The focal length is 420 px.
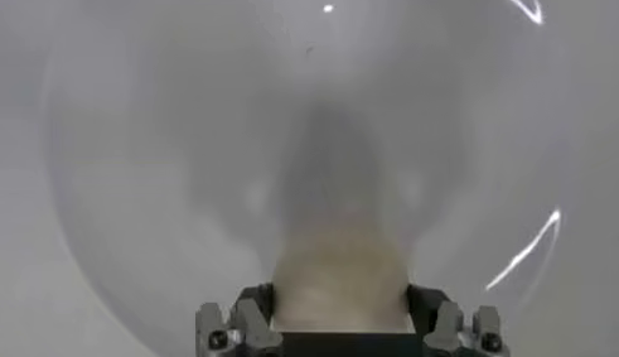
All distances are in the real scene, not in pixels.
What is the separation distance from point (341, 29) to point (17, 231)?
8.77 inches

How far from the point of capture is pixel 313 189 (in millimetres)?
255

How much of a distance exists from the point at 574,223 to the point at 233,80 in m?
0.24

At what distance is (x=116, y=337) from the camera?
0.795ft

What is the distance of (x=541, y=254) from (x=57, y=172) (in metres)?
0.30

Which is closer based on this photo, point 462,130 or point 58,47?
point 58,47

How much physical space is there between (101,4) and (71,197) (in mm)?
107

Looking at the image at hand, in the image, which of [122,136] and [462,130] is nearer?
[122,136]

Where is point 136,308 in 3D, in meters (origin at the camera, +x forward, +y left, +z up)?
(0.241, 0.100, -0.075)

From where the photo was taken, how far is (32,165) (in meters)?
0.24

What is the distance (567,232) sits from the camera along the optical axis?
269mm

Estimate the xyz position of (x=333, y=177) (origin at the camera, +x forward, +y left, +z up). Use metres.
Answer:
(0.256, -0.015, 0.001)

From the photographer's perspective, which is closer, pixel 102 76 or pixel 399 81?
pixel 102 76

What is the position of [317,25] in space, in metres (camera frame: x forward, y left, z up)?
(0.257, -0.005, 0.092)

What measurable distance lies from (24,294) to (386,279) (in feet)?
0.68

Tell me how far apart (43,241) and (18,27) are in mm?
123

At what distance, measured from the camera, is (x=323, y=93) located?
0.844 feet

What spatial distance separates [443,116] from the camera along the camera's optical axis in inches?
10.40

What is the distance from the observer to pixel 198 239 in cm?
24.7

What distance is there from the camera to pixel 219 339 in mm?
146

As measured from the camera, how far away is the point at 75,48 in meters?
0.23
